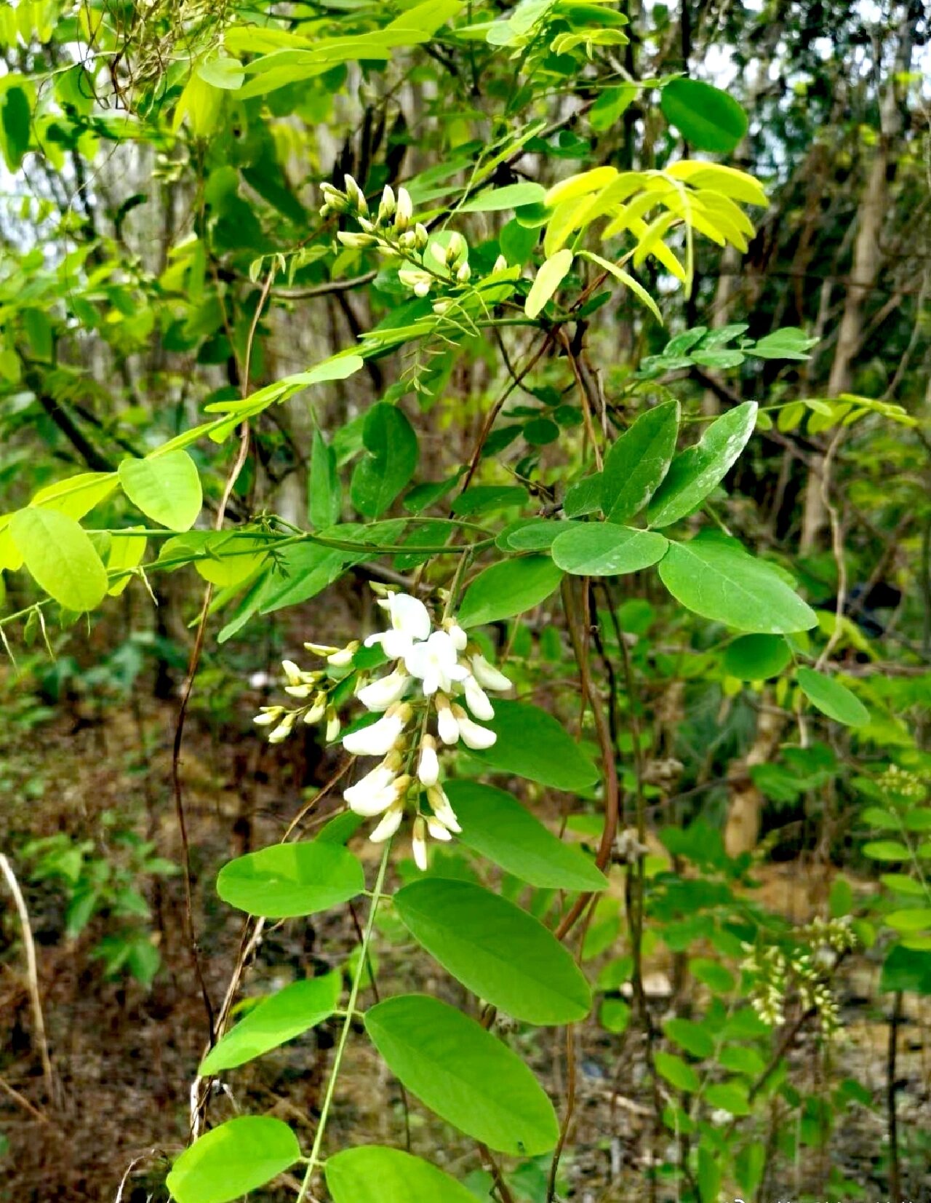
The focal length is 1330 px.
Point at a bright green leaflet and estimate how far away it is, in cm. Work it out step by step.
Position in the image: (496, 950)
Endpoints: (404, 888), (587, 1013)
Size in the image = sqrt((587 - 404)^2 + (1013 - 888)^2) = 222 px
Actual size ≈ 5.2 cm
Distance from the camera = focal length * actual size / size in the image = 1330 * 5.2 / 222 = 31.2 cm
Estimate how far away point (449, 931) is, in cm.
31.6
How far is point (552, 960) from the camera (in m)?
0.310
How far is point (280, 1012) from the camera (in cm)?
31.3
